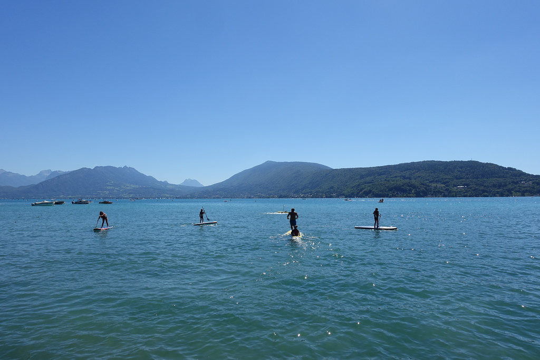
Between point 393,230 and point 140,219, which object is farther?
point 140,219

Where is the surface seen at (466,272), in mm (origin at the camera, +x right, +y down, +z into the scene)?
(12894, 6076, 17828)

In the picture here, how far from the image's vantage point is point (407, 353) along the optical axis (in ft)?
28.8

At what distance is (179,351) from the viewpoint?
8.97m

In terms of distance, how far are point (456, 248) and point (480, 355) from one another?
21.1 metres

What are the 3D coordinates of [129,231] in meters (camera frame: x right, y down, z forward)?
(-23.08, 8.40, 44.72)

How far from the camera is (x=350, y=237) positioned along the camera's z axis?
34.0 metres

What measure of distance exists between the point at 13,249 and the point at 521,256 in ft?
157

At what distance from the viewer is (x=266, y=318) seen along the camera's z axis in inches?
447

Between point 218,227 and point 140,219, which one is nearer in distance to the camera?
point 218,227

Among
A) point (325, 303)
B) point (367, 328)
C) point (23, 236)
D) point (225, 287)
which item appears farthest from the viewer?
point (23, 236)

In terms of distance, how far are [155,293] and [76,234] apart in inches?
1333

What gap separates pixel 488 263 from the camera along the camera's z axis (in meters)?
20.2

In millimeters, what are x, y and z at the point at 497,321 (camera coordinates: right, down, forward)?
(9124, 5701, 10945)

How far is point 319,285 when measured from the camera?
1542 cm

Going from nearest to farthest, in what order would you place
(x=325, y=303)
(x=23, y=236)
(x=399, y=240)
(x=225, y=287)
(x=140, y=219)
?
(x=325, y=303)
(x=225, y=287)
(x=399, y=240)
(x=23, y=236)
(x=140, y=219)

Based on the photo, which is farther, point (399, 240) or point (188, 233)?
point (188, 233)

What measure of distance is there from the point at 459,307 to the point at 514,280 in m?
6.99

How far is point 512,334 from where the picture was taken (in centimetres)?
994

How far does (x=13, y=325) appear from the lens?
36.1 feet

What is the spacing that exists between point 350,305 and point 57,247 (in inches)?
1211

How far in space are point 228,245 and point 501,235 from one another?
113 feet

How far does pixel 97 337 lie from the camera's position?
10039 mm
